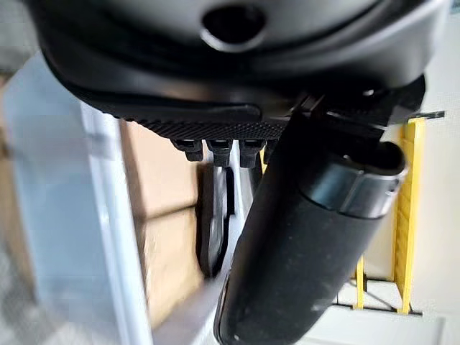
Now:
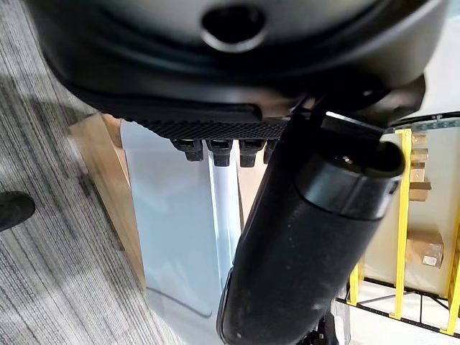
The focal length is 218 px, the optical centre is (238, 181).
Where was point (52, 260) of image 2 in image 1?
out of view
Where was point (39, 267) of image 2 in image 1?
out of view
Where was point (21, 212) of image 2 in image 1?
out of view
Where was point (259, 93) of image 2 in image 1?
on the gripper
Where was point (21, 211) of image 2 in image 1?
out of view
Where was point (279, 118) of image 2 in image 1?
on the gripper
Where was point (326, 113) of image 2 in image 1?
on the gripper
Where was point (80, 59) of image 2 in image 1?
on the gripper
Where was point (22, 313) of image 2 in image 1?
out of view
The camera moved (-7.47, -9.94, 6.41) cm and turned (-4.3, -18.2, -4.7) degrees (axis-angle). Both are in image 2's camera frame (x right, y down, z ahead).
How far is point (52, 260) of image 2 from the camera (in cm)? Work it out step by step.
Same point in image 1: out of view, so can't triangulate
Depth ≈ 50.7 cm
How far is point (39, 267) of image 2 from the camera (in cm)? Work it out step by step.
Same point in image 1: out of view, so can't triangulate
Depth ≈ 49.1 cm
